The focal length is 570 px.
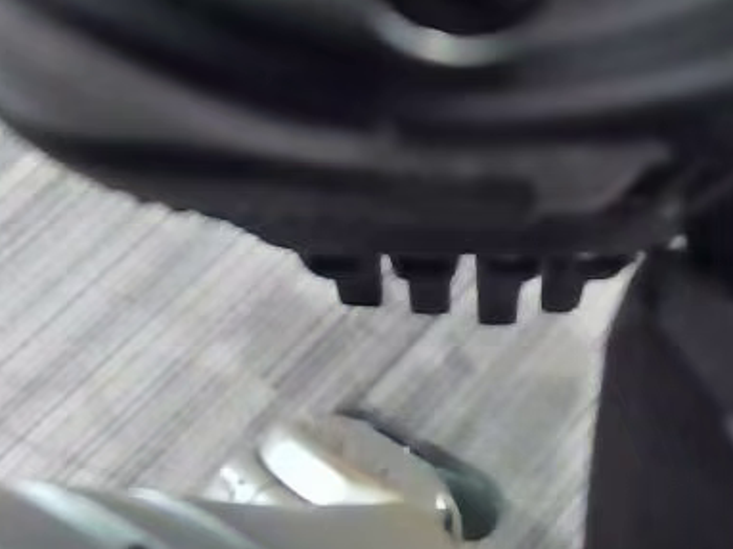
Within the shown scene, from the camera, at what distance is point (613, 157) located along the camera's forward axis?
0.05 meters

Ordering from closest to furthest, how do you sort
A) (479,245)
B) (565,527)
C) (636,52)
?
(636,52) < (479,245) < (565,527)

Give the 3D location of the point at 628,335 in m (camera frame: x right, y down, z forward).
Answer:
(0.027, 0.006, 0.055)

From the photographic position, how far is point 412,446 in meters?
0.57

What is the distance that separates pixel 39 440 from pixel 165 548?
572 mm

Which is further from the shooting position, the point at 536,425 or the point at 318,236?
the point at 536,425

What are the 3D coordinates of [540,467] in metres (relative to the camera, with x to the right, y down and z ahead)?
(0.181, 0.202, 0.561)

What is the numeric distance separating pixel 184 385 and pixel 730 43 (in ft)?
1.97

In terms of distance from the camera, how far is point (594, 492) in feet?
0.19

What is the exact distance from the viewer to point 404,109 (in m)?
0.05

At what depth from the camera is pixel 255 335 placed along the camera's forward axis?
23.43 inches

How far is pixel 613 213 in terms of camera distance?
0.06 m

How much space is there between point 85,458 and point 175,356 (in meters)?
0.13

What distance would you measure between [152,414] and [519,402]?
0.37 m

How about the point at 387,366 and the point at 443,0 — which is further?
the point at 387,366

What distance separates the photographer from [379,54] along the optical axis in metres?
0.05

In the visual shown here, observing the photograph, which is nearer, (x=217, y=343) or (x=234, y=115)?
(x=234, y=115)

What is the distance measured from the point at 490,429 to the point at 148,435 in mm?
340

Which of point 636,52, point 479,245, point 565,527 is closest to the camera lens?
point 636,52

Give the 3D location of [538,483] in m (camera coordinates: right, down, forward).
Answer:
(0.178, 0.217, 0.559)

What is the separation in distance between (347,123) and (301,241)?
0.03 metres

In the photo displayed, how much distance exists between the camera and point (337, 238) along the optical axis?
7.7 centimetres

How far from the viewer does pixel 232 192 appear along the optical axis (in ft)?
0.20
